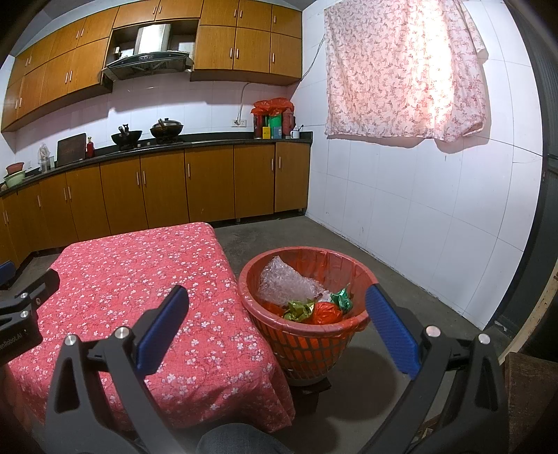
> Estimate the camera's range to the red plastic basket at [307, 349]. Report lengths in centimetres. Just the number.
32.2
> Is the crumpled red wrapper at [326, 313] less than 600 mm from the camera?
yes
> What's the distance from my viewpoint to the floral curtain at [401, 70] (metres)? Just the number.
0.860
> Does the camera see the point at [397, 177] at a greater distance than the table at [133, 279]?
yes
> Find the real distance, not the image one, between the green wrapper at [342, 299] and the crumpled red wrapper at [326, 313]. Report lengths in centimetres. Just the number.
5.0
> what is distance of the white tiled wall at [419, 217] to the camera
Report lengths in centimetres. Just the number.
105.5
